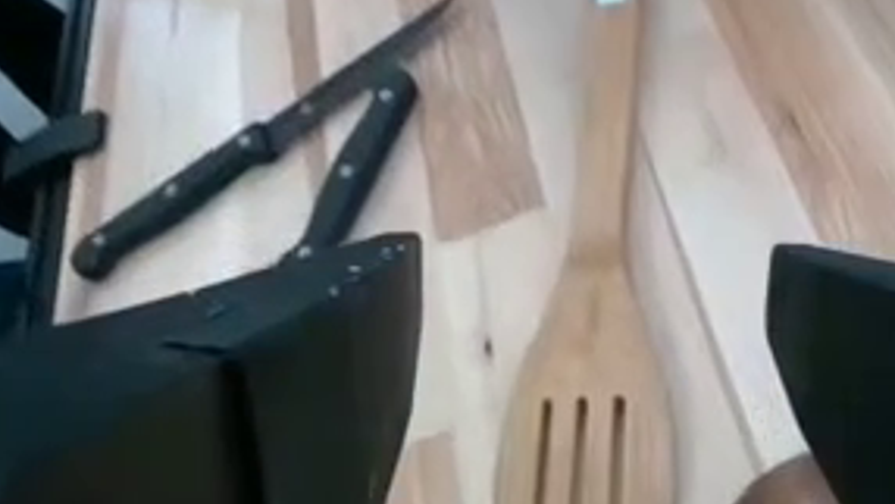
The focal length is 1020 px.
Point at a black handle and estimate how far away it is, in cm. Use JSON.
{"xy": [245, 151], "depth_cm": 45.9}
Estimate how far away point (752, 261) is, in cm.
34.5
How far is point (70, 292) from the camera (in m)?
0.458
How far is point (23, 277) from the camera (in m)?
0.480
